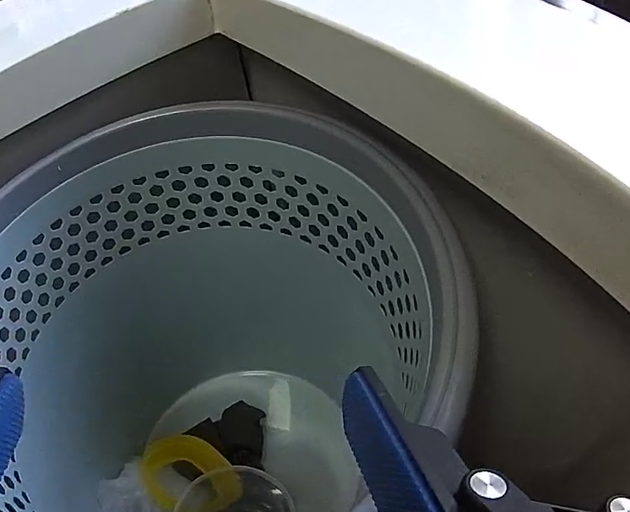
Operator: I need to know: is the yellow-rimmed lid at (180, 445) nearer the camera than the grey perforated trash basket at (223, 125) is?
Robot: No.
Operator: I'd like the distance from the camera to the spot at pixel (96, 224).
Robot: 31.0 cm.
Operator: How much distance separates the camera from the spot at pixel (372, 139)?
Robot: 24.9 cm.
